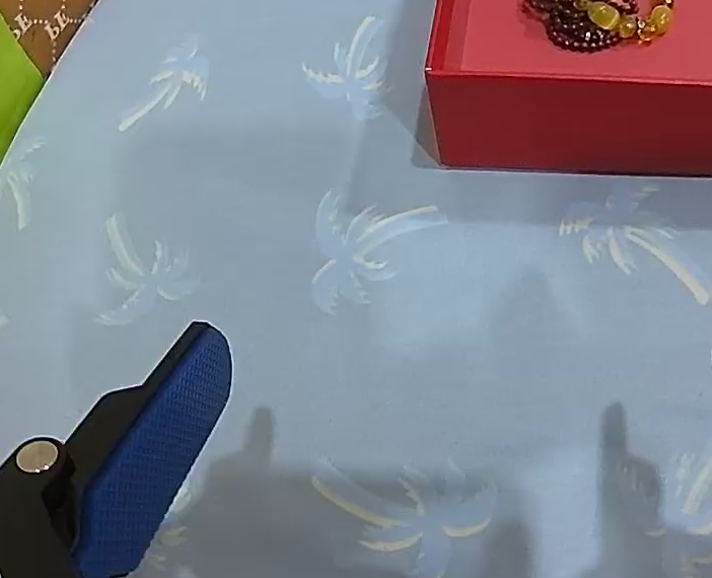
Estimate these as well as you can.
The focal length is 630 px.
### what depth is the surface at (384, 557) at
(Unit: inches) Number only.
6.6

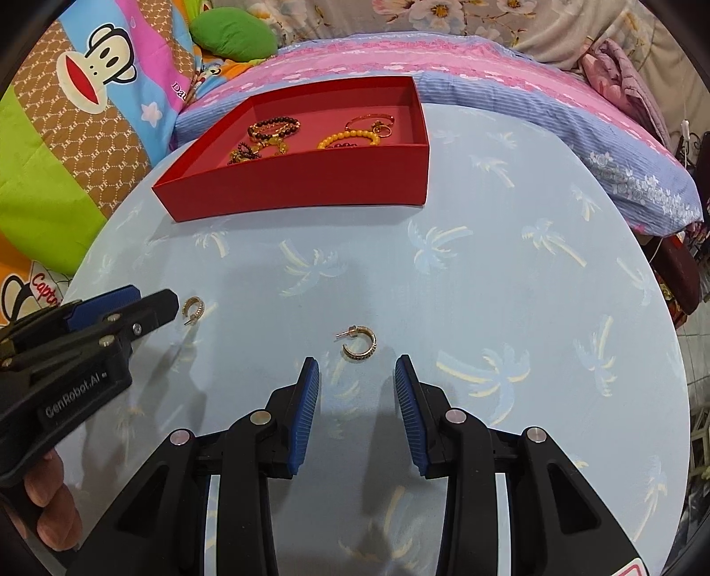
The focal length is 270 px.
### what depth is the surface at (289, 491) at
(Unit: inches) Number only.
4.1

